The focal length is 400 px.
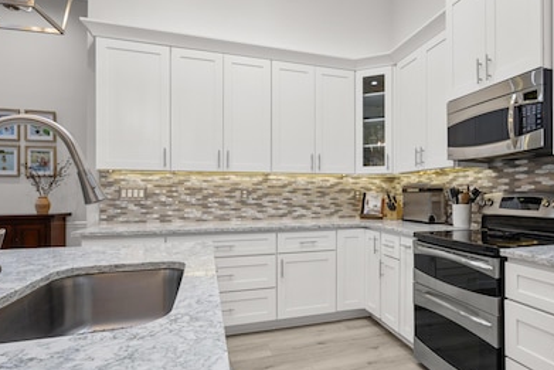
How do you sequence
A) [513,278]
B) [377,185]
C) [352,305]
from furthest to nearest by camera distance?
[377,185] → [352,305] → [513,278]

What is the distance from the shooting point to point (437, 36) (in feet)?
9.74

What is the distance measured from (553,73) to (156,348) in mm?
2161

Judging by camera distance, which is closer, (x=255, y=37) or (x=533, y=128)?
(x=533, y=128)

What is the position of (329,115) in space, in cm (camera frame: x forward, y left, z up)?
(385, -52, 66)

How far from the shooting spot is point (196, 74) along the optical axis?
11.8 feet

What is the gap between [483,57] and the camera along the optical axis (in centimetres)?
232

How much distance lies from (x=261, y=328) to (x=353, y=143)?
188 centimetres

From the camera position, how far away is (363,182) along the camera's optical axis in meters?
4.19

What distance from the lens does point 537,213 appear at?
86.9 inches

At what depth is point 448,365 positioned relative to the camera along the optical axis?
85.7 inches

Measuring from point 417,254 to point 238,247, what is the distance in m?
1.46

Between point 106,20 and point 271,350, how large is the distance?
2.99 meters

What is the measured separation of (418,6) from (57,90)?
4075 millimetres

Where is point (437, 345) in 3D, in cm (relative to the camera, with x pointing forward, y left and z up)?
(229, -97, -97)

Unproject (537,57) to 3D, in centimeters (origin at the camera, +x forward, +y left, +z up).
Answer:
(191, -134, 66)

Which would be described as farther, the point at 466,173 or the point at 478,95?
the point at 466,173

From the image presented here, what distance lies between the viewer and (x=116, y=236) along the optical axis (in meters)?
3.14

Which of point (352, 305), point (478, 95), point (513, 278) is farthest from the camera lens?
point (352, 305)

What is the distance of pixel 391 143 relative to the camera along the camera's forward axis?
3664 millimetres

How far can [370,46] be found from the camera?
4.35 m

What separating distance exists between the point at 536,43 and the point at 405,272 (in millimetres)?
1671

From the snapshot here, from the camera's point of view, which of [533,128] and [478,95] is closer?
[533,128]
